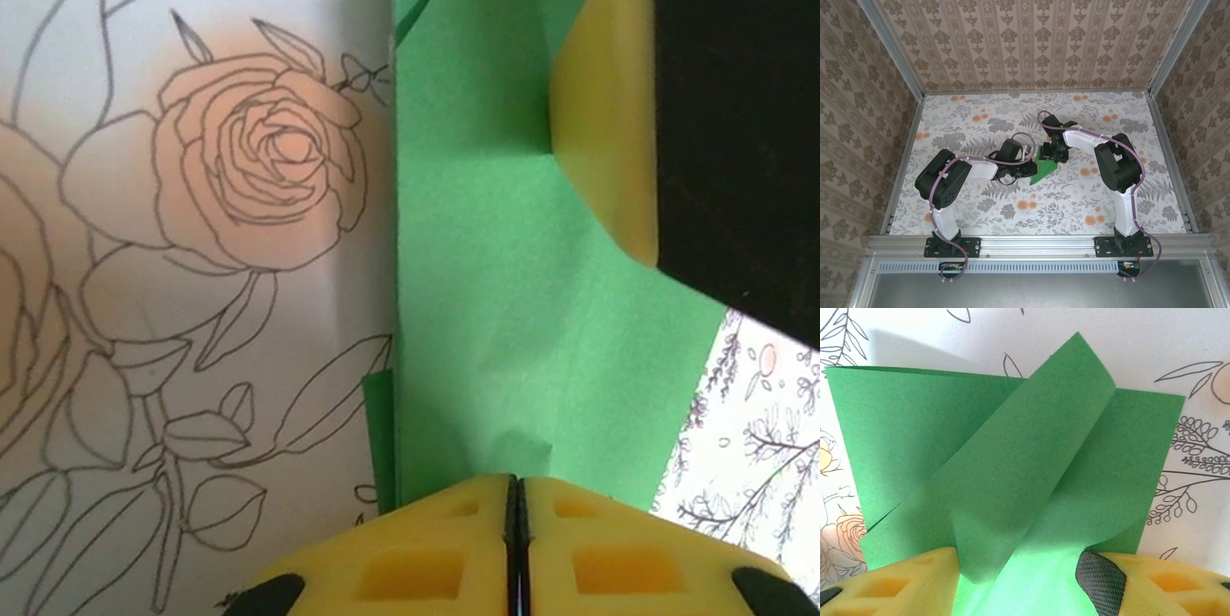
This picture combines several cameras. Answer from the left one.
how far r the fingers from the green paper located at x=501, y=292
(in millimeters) Close to 32 millimeters.
